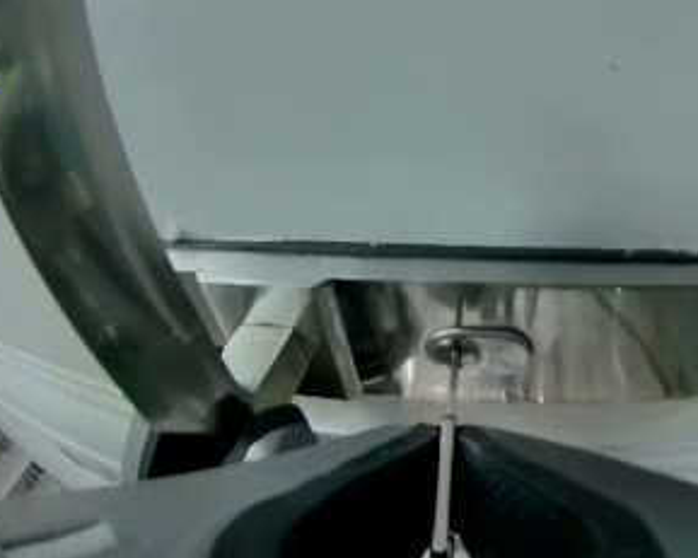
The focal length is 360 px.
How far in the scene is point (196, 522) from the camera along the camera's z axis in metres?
0.06

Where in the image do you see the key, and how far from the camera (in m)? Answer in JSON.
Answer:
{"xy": [448, 445], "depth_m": 0.100}

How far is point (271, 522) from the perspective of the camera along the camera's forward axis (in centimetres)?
6.5

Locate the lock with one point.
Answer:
(452,349)

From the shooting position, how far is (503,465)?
0.08 m

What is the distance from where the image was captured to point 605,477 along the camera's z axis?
6.2cm

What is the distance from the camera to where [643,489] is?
5.4 centimetres

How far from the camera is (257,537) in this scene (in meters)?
0.06
